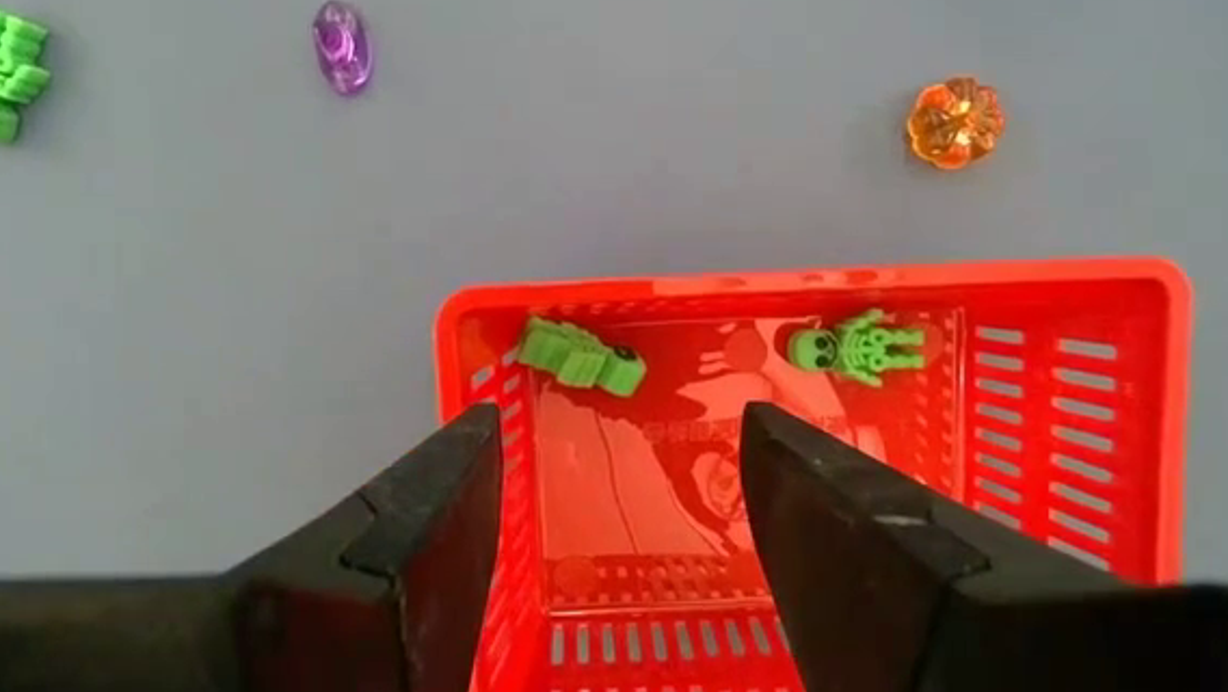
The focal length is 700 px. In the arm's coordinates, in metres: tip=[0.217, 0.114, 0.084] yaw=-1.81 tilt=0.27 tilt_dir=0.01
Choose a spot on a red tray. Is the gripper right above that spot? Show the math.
Red tray: pixel (1149, 364)
Going straight down, the gripper lands at: (623, 362)
Error right in the image ≈ 0.109 m
Error up in the image ≈ 0.006 m
Image right, in the arm's axes = (cos(yaw), sin(yaw)) = (cos(-1.81), sin(-1.81)) = (-0.237, -0.972)
Image up, in the arm's axes = (-sin(yaw), cos(yaw)) = (0.972, -0.237)
Move = error right × image right + error up × image up = 0.109 × (-0.237, -0.972) + 0.006 × (0.972, -0.237) = (-0.020, -0.107) m
Target = tip + move = (0.217, 0.114) + (-0.020, -0.107) = (0.197, 0.007) m
Distance to move = √((-0.020)² + (-0.107)²) = 0.109 m
Lined up (within 0.02 m)? 0.109 ≥ 0.02, so no
